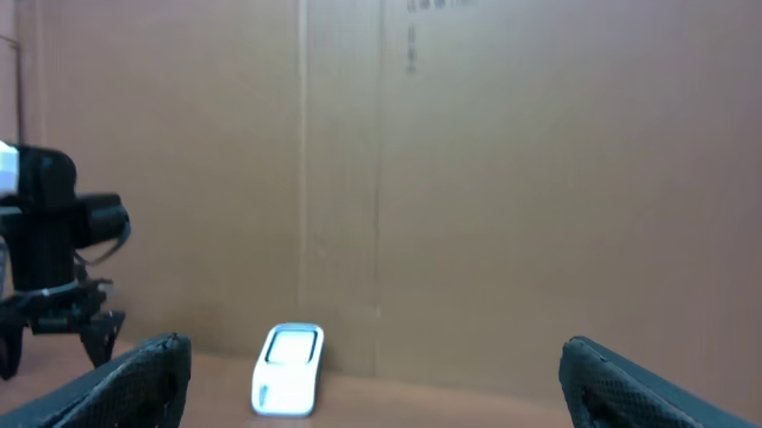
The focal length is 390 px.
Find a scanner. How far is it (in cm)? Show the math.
Pixel: (288, 369)
Edges: (254, 367), (319, 371)
Span in the image = sqrt((319 - 254)^2 + (371 - 367)^2) = 65 px
Actual span ≈ 9.6 cm
Distance = focal length * actual span / span in the image = 390 * 9.6 / 65 = 57.6 cm
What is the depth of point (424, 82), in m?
0.61
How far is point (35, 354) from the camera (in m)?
0.73
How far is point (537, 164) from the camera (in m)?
0.57
